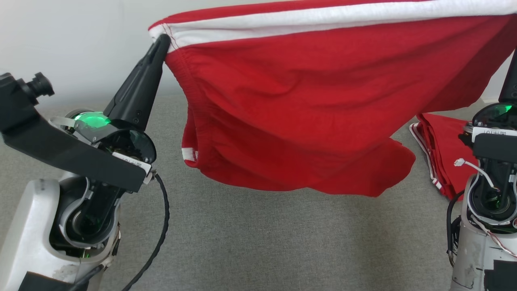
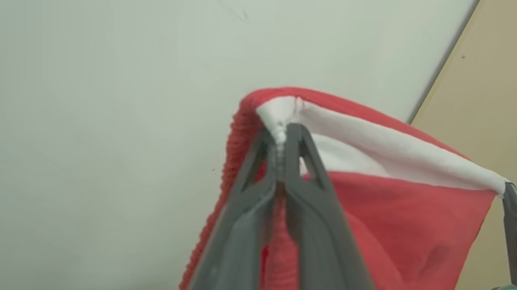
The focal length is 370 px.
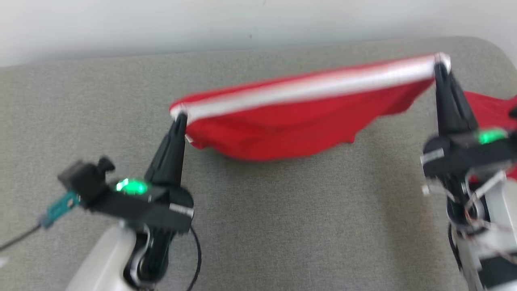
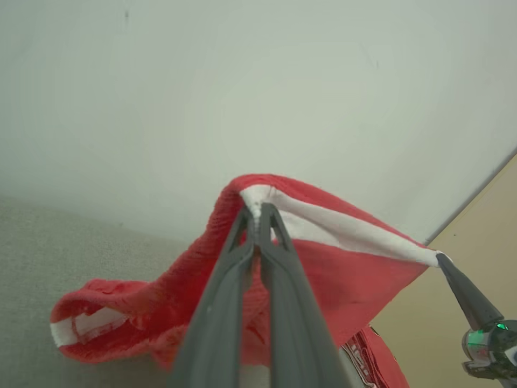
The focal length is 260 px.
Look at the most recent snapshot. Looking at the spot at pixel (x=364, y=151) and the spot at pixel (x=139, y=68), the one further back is the spot at pixel (x=364, y=151).
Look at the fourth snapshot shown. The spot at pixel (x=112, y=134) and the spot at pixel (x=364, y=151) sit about 61.7 cm from each other.
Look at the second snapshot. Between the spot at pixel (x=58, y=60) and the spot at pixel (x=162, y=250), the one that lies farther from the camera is the spot at pixel (x=162, y=250).
